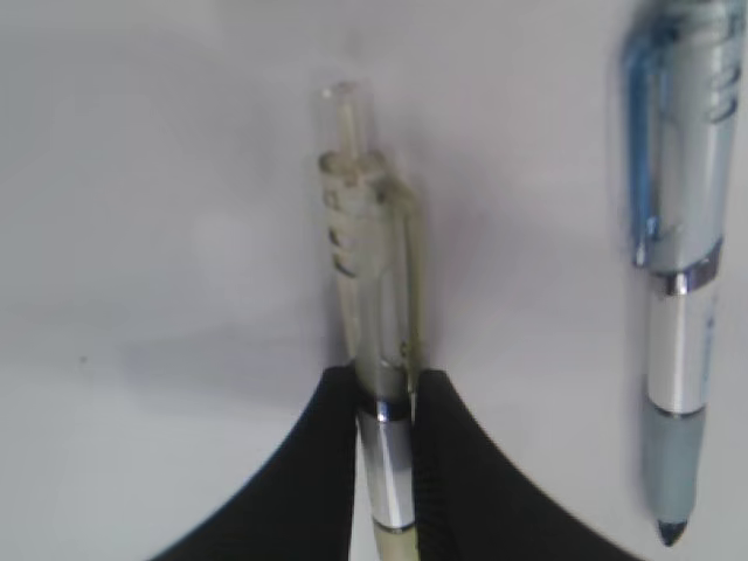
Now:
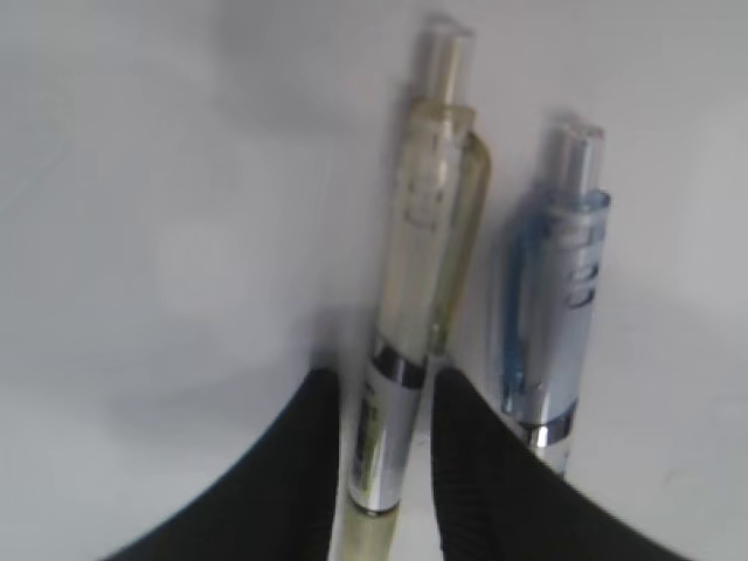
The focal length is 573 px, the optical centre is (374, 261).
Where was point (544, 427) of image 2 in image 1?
[682, 273]
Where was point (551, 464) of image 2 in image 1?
[693, 314]
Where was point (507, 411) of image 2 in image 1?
[640, 265]
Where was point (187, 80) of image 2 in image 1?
out of view
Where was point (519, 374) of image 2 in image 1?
[651, 220]
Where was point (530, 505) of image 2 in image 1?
on the gripper
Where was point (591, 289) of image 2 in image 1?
[734, 97]
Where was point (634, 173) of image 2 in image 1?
out of view
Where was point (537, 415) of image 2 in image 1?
[675, 261]
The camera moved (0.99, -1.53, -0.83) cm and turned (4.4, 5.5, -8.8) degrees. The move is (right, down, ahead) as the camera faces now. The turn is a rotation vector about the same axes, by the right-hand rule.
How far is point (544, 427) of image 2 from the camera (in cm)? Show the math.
Same point in image 1: (682, 273)
Lens distortion: small
Corrected for the turn = (682, 273) rotated by (-4.4, -5.5, 8.8) degrees = (608, 357)
Shift in y = 357 - 427 = -70 px
Pixels from centre = 357 - 261 = 96 px
Depth = (focal length * move down - pixels from centre * move ahead) / shift = (573 * (-1.53) - 96 * (-0.83)) / (-70) = (-876.69 - (-79.68)) / (-70) = -797.01 / (-70) = 11.4 cm
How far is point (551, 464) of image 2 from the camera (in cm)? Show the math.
Same point in image 1: (693, 314)
Lens distortion: small
Corrected for the turn = (693, 314) rotated by (-4.4, -5.5, 8.8) degrees = (614, 398)
Shift in y = 398 - 464 = -66 px
Pixels from centre = 398 - 261 = 137 px
Depth = (focal length * move down - pixels from centre * move ahead) / shift = (573 * (-1.53) - 137 * (-0.83)) / (-66) = (-876.69 - (-113.71)) / (-66) = -762.98 / (-66) = 11.6 cm
